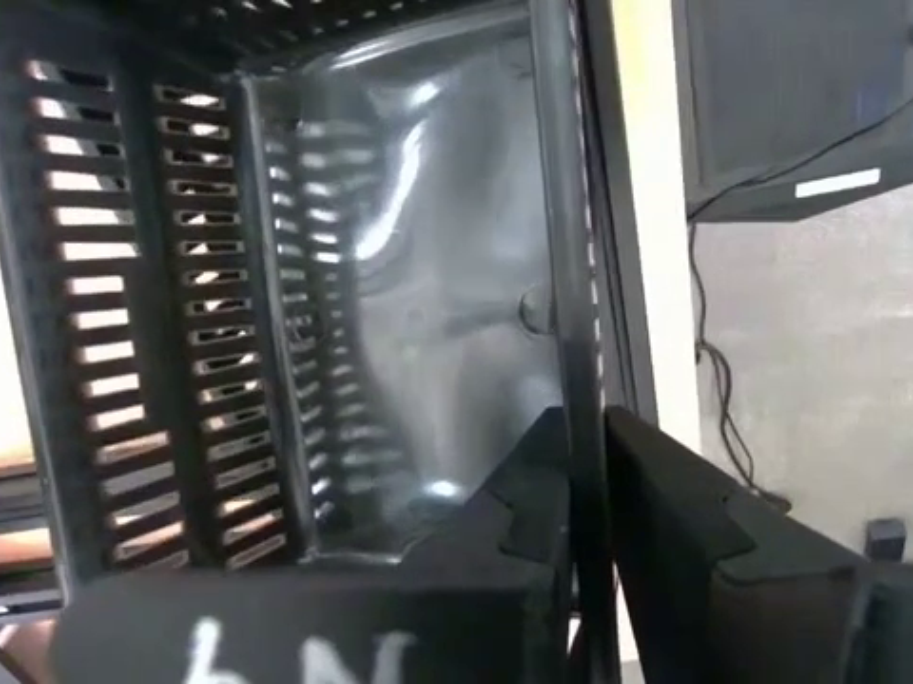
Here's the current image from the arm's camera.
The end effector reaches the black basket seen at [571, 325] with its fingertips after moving 0.00 m left, 0.03 m up and 0.02 m back.
